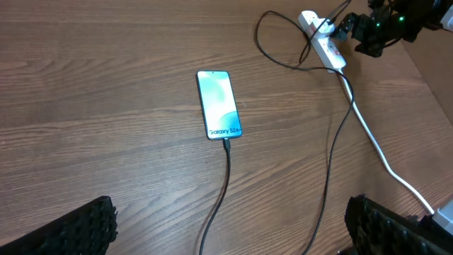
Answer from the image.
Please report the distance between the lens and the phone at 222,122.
It's 476 millimeters away.
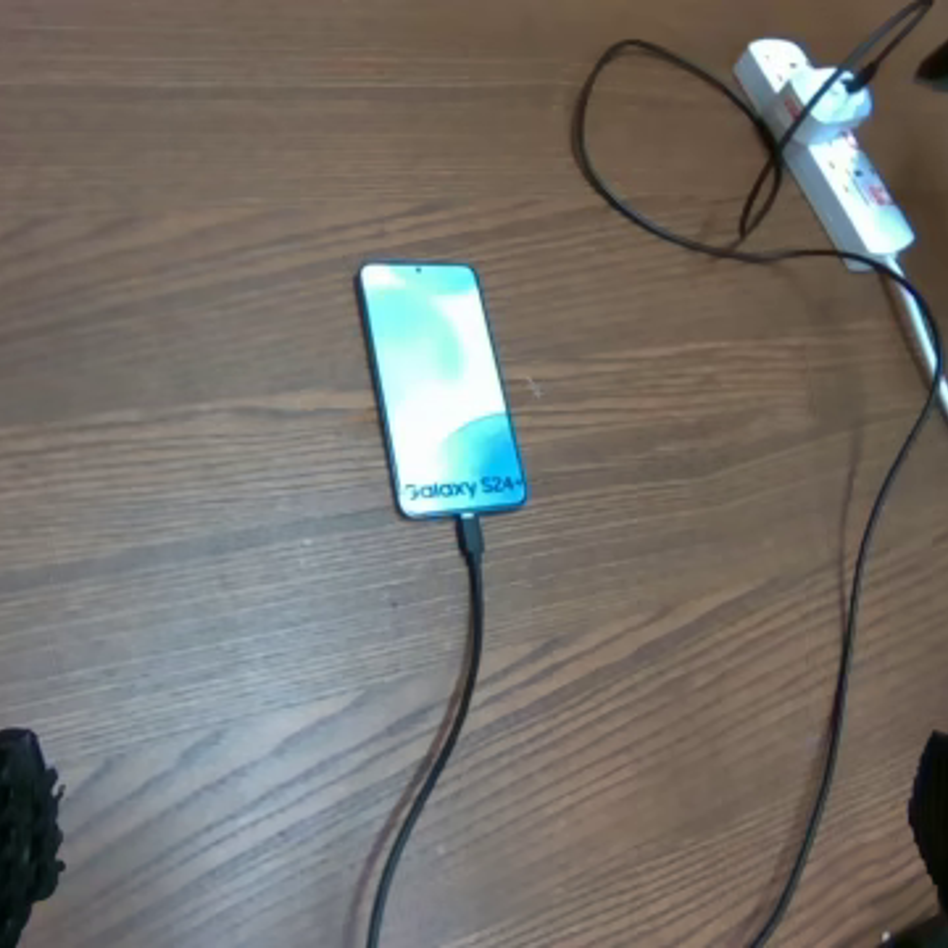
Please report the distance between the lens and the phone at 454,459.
It's 476 millimeters away.
